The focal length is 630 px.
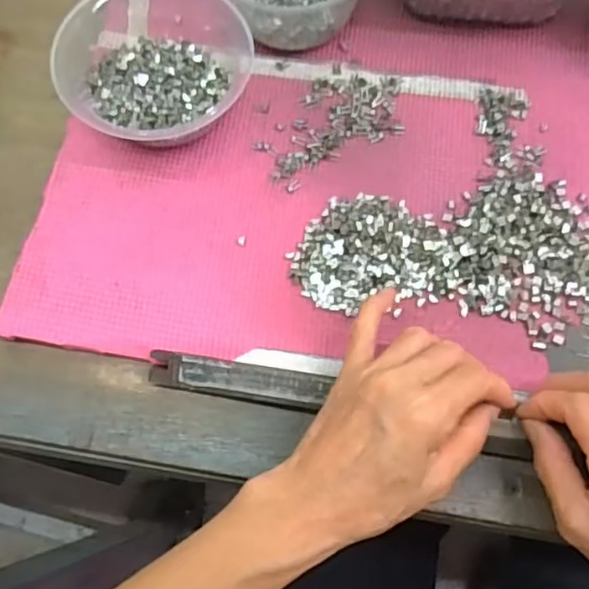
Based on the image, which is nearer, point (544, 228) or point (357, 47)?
point (544, 228)

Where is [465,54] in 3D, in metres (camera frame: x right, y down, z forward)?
(0.127, -0.177, 0.467)

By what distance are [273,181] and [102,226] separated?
0.379 ft

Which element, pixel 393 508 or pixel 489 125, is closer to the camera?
pixel 393 508

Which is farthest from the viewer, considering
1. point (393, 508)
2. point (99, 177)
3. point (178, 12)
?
point (178, 12)

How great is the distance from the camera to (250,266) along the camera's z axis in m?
0.41

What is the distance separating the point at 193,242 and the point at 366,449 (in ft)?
0.62

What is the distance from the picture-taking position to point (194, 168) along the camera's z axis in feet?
1.43

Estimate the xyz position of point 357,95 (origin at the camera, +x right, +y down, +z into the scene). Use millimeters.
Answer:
(45, -141, 450)

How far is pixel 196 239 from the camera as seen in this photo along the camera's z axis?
1.366 ft

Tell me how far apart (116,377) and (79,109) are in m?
0.17

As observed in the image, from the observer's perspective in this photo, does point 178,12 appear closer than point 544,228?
No

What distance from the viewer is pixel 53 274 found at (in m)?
0.41

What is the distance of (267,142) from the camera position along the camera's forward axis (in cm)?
44.1

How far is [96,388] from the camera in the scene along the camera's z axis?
39.1 centimetres

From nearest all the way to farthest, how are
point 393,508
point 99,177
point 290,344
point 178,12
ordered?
point 393,508 → point 290,344 → point 99,177 → point 178,12

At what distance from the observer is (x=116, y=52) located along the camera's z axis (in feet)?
1.47

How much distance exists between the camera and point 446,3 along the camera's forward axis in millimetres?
449

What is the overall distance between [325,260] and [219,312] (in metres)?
0.07

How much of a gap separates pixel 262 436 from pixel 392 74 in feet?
0.90

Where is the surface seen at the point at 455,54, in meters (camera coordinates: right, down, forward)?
(0.120, -0.177, 0.466)

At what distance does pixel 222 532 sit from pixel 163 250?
18.8 centimetres

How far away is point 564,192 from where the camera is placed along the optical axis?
41.8cm
